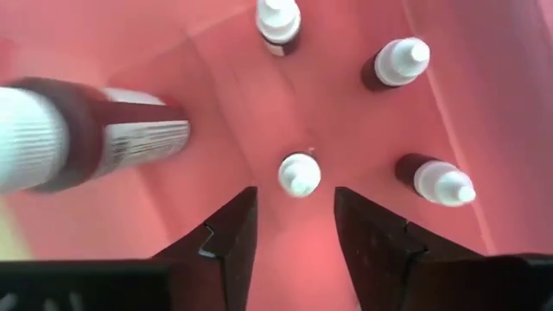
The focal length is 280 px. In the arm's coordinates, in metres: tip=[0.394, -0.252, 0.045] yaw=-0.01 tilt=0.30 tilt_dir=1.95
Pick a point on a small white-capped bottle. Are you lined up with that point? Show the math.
Small white-capped bottle: at (299, 174)
Spot straight below the gripper: (302, 199)
Gap right in the picture ≈ -0.001 m
Gap up in the picture ≈ 0.011 m
Picture right, in the arm's axes = (cos(yaw), sin(yaw)) = (cos(-0.01), sin(-0.01)) = (1.000, -0.010)
Picture up, in the arm's axes = (-sin(yaw), cos(yaw)) = (0.010, 1.000)
Move = gap right · picture right + gap up · picture up = -0.001 · (1.000, -0.010) + 0.011 · (0.010, 1.000) = (-0.001, 0.011) m
Goal = tip + move = (0.394, -0.252) + (-0.001, 0.011) = (0.393, -0.241) m
Length of the move = √((-0.001)² + 0.011²) = 0.011 m
Lined up (within 0.02 m)? 0.011 < 0.02, so yes
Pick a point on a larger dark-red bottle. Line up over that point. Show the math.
Larger dark-red bottle: at (95, 142)
Spot straight below the gripper: (302, 199)
Gap right in the picture ≈ -0.061 m
Gap up in the picture ≈ 0.024 m
Picture right, in the arm's axes = (cos(yaw), sin(yaw)) = (cos(-0.01), sin(-0.01)) = (1.000, -0.010)
Picture up, in the arm's axes = (-sin(yaw), cos(yaw)) = (0.010, 1.000)
Move = gap right · picture right + gap up · picture up = -0.061 · (1.000, -0.010) + 0.024 · (0.010, 1.000) = (-0.061, 0.025) m
Goal = tip + move = (0.394, -0.252) + (-0.061, 0.025) = (0.333, -0.227) m
Length of the move = √((-0.061)² + 0.025²) = 0.066 m
Lined up already (within 0.02 m)? 0.066 ≥ 0.02, so no
